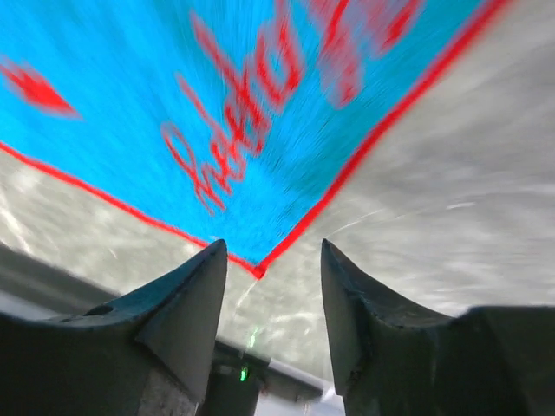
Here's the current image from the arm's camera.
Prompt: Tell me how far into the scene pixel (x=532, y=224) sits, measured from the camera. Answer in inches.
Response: 7.0 in

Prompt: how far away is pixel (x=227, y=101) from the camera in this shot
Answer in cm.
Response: 16.4 cm

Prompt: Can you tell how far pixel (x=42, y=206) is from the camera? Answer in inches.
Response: 10.2 in

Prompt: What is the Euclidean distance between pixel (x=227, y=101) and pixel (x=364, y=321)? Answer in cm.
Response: 12.8 cm

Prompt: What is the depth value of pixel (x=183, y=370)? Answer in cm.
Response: 8.8 cm

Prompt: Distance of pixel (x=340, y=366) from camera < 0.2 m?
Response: yes

